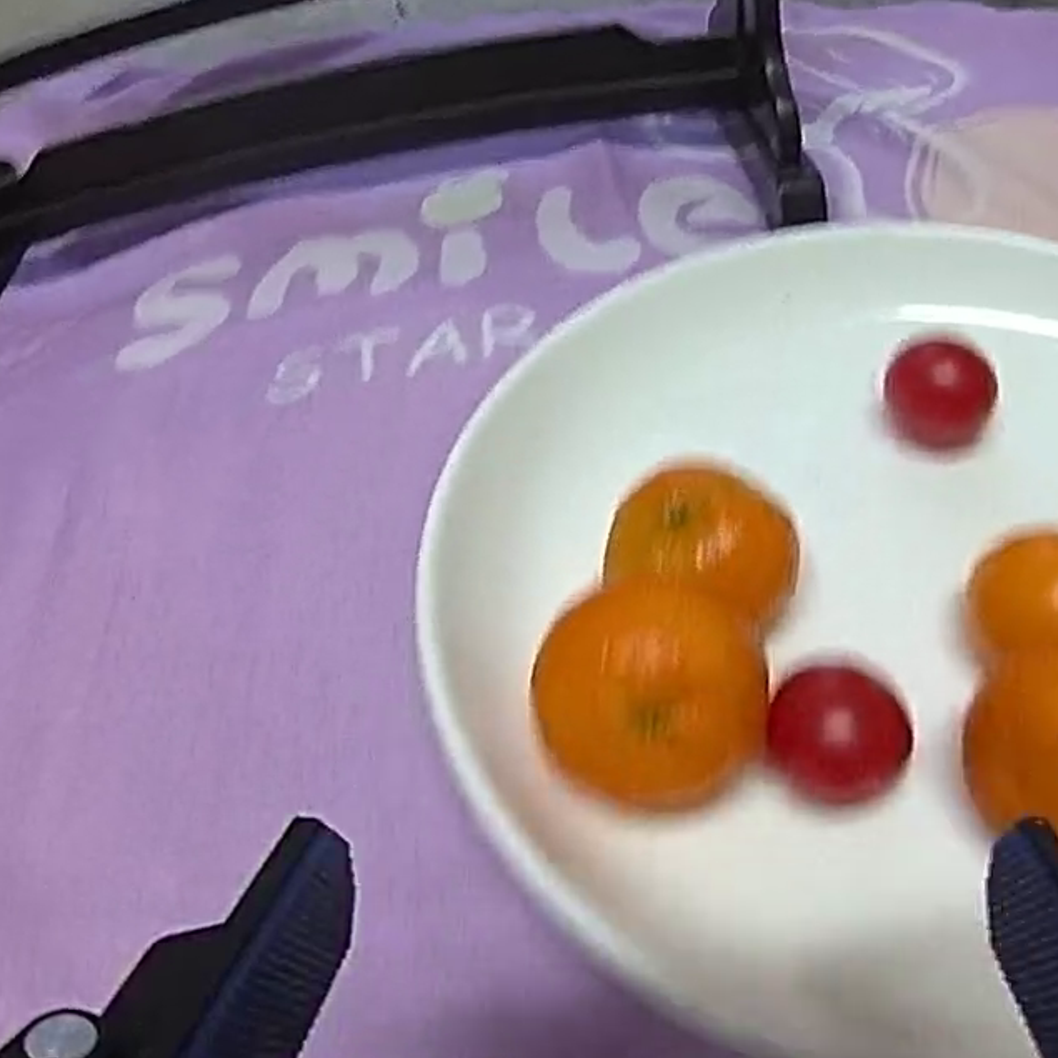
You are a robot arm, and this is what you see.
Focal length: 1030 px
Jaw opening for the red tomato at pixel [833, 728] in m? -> 0.029 metres
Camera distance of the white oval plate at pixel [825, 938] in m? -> 0.186 metres
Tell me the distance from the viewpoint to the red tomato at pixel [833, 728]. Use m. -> 0.193 metres
